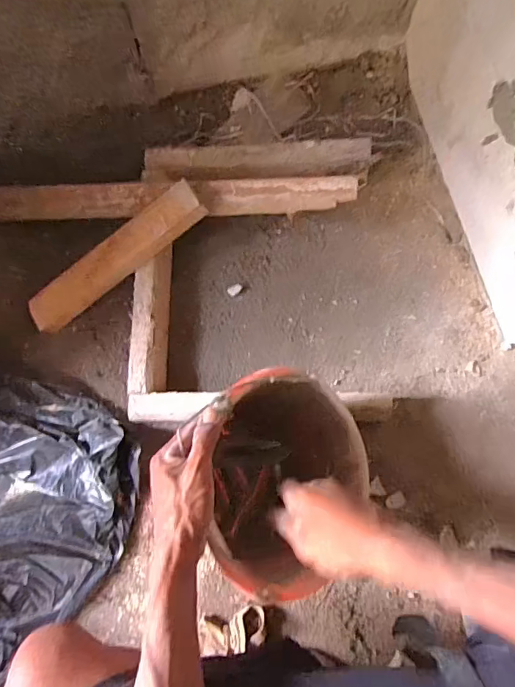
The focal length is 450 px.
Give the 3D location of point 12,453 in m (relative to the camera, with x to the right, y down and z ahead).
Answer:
(-0.374, 0.168, 0.693)

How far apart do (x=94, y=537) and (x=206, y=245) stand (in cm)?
49.2

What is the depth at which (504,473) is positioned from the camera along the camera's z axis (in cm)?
68.0

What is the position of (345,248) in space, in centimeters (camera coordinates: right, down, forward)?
(15.1, -16.2, 77.7)

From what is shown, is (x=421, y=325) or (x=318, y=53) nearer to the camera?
(x=421, y=325)

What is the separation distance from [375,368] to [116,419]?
1.351 ft

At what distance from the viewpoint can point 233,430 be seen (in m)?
0.634

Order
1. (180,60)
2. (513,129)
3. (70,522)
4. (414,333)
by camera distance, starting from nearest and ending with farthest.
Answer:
(513,129) < (70,522) < (414,333) < (180,60)

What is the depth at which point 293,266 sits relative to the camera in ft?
2.533

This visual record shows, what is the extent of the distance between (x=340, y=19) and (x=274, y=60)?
0.426 feet

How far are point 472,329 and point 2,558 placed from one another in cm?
80.7

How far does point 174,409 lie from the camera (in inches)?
26.86

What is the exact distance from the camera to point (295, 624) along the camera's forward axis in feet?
2.083

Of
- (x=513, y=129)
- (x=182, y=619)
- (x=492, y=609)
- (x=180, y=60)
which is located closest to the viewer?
(x=492, y=609)

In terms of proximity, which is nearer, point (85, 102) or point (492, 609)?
point (492, 609)

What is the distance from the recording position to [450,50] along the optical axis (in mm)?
720

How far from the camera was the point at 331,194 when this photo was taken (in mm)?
675

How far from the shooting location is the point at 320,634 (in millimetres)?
634

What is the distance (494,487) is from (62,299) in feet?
2.363

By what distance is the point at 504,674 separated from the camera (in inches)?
14.79

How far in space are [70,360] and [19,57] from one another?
524 mm

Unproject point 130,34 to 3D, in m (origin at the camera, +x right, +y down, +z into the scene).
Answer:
(-0.212, -0.517, 0.763)

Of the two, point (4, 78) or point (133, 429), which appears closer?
point (133, 429)
